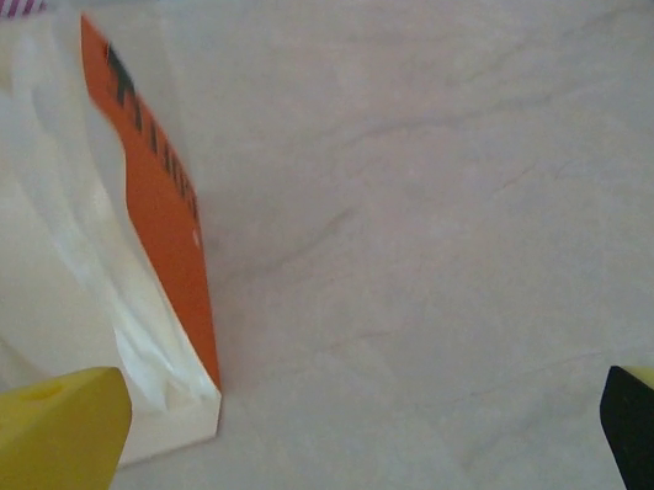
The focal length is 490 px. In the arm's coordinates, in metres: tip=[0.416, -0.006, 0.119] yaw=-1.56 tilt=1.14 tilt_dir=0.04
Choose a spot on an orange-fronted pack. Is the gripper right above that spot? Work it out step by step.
Orange-fronted pack: pixel (155, 208)
Spot straight below the gripper: (380, 488)
Gap right in the picture ≈ -0.082 m
Gap up in the picture ≈ 0.085 m
Picture right, in the arm's axes = (cos(yaw), sin(yaw)) = (cos(-1.56), sin(-1.56)) = (0.011, -1.000)
Picture up, in the arm's axes = (-sin(yaw), cos(yaw)) = (1.000, 0.011)
Move = gap right · picture right + gap up · picture up = -0.082 · (0.011, -1.000) + 0.085 · (1.000, 0.011) = (0.084, 0.083) m
Target = tip + move = (0.416, -0.006) + (0.084, 0.083) = (0.500, 0.077) m
Distance to move = √(0.084² + 0.083²) = 0.118 m
Lined up (within 0.02 m)? 0.118 ≥ 0.02, so no
